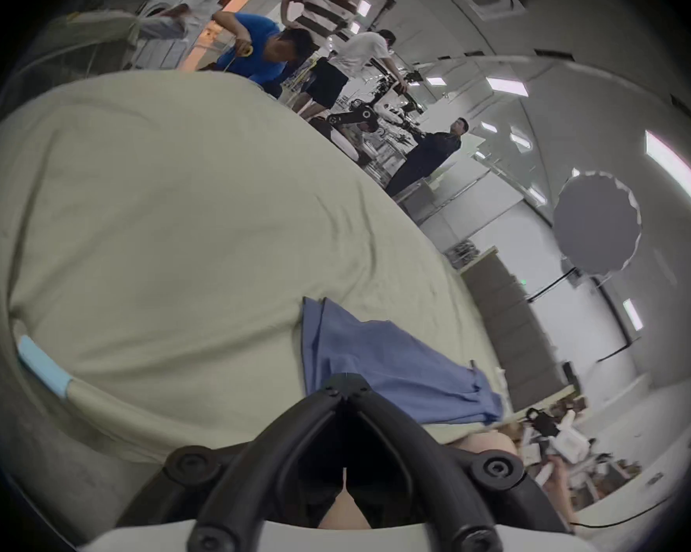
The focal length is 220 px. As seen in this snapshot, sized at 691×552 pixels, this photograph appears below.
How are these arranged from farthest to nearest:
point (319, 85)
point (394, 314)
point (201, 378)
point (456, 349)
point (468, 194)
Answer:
point (468, 194) → point (319, 85) → point (456, 349) → point (394, 314) → point (201, 378)

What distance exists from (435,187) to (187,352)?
4237mm

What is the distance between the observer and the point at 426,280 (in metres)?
0.685

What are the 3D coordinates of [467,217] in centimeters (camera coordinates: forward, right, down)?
(311.4, 193.6, -93.8)

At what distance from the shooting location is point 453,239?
125.05 inches

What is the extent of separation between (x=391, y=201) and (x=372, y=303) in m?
0.929

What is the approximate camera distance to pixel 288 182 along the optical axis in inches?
15.80

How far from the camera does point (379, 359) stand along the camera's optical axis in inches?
10.84

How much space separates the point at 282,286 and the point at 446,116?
22.766ft

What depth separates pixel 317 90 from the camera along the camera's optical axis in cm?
181.6

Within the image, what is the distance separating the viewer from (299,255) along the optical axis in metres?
0.290

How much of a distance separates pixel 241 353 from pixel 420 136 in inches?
107.59

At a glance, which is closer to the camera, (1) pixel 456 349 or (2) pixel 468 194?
(1) pixel 456 349

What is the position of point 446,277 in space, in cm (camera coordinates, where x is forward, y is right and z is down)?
(98.7, 48.0, 0.7)

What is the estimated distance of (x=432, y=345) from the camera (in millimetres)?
428

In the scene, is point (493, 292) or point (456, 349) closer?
point (456, 349)

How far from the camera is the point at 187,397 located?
108mm

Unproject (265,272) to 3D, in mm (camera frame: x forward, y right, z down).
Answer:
(230, -86, -4)

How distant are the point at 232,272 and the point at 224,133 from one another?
1.132 ft

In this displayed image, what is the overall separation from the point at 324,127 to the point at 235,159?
2.248 metres

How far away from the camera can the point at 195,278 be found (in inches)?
6.42

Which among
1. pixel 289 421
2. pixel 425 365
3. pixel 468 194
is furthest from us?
pixel 468 194
